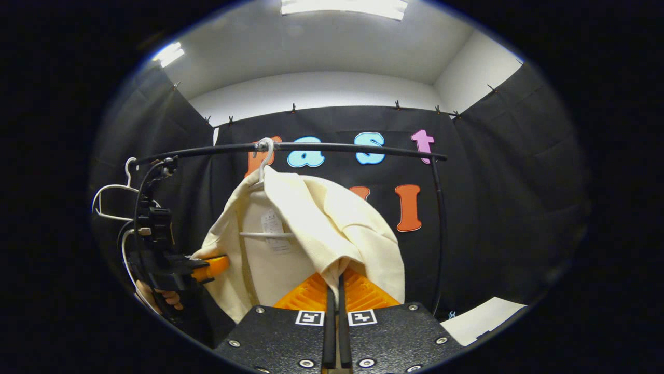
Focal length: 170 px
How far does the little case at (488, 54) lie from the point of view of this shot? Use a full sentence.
I can't find the little case in this picture.

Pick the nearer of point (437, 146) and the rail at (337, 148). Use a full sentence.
Of point (437, 146) and the rail at (337, 148), the lower depth value goes to the rail at (337, 148).

